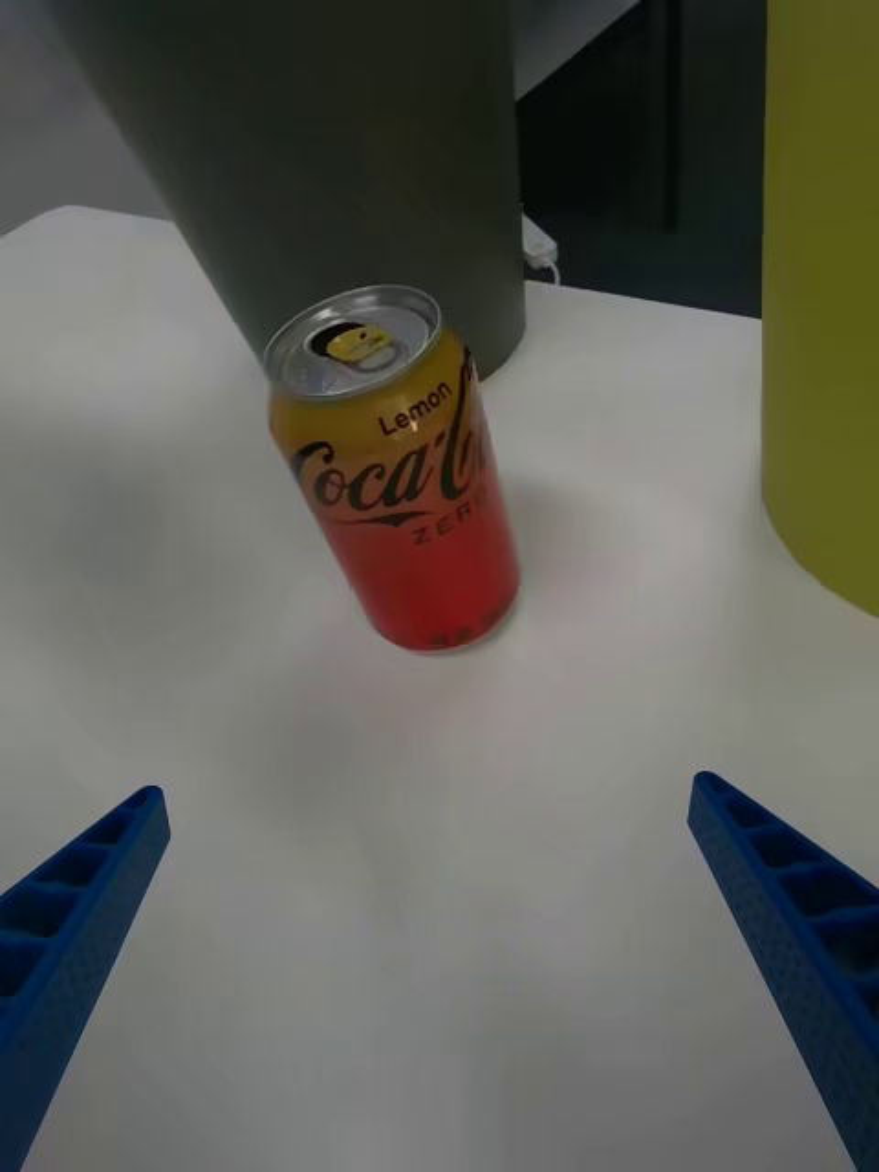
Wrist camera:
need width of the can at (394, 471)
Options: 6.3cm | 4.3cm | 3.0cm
6.3cm
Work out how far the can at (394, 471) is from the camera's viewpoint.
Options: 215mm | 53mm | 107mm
215mm
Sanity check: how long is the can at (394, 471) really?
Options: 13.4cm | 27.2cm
13.4cm
